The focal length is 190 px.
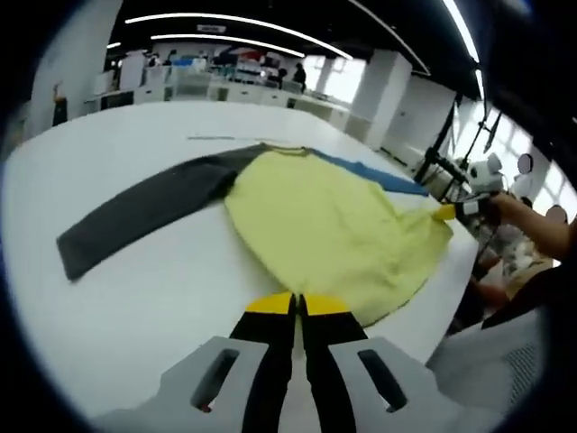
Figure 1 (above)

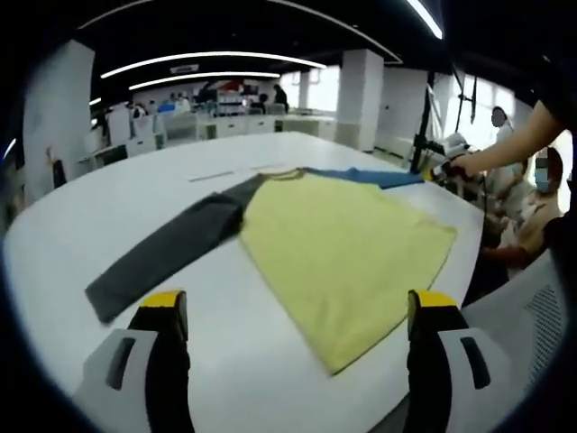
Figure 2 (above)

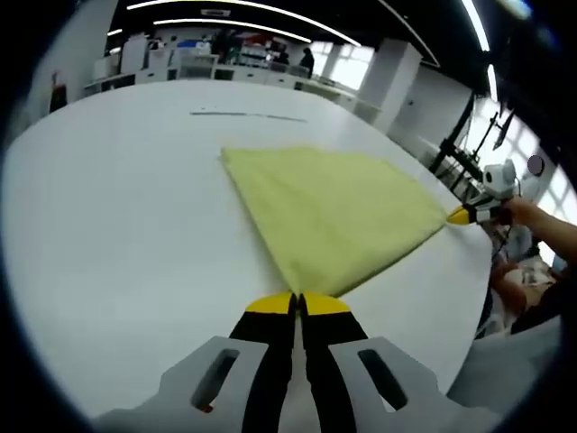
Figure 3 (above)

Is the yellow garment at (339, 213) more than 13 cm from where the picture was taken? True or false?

true

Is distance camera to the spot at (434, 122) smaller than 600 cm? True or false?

true

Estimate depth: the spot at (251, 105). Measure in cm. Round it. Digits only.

46

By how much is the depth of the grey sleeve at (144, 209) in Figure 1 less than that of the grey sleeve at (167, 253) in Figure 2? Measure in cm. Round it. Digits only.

4

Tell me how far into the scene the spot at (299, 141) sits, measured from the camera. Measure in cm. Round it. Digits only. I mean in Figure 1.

56

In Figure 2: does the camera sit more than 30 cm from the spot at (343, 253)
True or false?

false

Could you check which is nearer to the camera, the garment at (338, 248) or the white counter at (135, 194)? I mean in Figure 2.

garment

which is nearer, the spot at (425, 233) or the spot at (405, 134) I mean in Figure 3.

spot at (425, 233)

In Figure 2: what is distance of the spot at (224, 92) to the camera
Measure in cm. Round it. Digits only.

468

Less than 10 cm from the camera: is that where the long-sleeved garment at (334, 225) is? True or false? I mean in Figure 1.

false

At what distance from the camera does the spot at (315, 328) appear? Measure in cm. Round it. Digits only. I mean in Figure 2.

16

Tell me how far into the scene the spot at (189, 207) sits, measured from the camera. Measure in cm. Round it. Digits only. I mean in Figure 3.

16

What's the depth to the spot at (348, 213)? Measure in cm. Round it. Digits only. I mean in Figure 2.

35

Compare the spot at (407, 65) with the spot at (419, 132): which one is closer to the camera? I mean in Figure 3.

spot at (407, 65)

